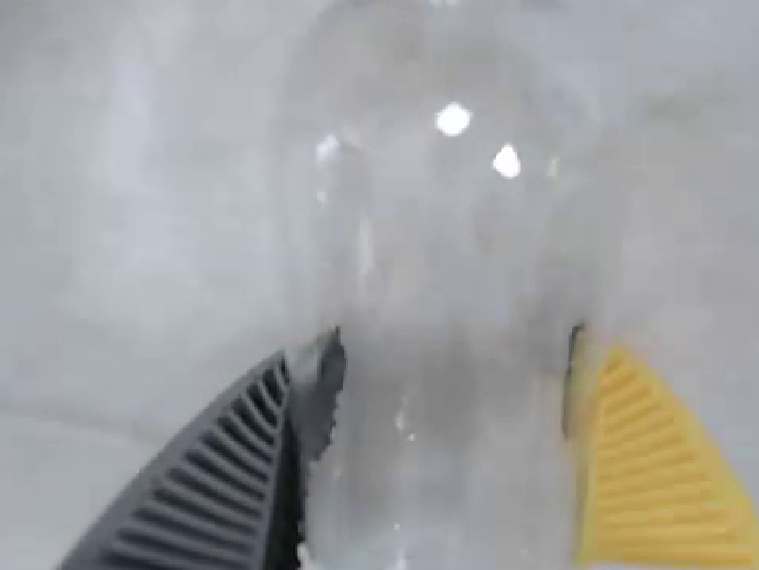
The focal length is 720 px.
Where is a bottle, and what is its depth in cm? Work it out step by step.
Location: (463, 90)
Edges: (283, 242), (592, 242)
Size in pixels = 592 - 283 = 309 px
Real size: about 5.7 cm
Distance from the camera = focal length * real size / size in pixels = 720 * 5.7 / 309 = 13.3 cm
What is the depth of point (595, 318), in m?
0.139
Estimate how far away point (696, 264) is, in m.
0.119
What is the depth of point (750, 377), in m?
0.131
